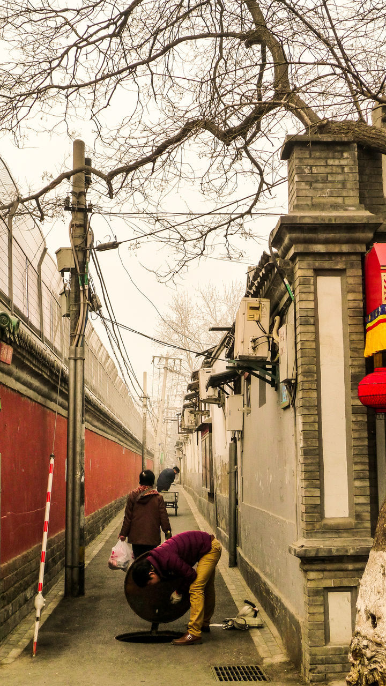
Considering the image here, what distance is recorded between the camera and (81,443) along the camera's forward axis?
975cm

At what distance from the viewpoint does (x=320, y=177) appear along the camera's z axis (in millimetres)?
6566

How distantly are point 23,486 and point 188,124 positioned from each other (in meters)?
4.73

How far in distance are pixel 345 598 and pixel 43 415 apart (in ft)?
16.4

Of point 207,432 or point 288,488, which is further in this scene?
point 207,432

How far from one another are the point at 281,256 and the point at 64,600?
559cm

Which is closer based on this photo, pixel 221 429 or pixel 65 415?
pixel 65 415

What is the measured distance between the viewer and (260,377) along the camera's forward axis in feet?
25.9

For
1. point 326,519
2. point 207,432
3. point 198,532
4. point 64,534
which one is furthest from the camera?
point 207,432

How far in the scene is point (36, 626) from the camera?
21.4ft

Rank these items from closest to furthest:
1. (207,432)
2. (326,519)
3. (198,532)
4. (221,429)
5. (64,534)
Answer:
(326,519)
(198,532)
(64,534)
(221,429)
(207,432)

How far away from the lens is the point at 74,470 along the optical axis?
9500 millimetres

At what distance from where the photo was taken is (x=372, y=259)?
6.18 m

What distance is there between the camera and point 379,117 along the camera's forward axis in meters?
7.04

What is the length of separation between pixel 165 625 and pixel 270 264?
443 centimetres

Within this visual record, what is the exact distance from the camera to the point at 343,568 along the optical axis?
587 cm

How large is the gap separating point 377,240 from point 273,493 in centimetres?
329

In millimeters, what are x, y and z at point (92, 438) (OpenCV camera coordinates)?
(-2510, 2377, 16172)

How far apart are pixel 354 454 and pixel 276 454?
1.73 metres

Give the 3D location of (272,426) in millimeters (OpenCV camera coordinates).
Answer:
(986, 1040, 8078)

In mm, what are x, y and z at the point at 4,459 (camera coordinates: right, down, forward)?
(-2029, 1256, 6973)

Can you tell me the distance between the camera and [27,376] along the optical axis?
26.5ft

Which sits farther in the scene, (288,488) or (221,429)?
(221,429)
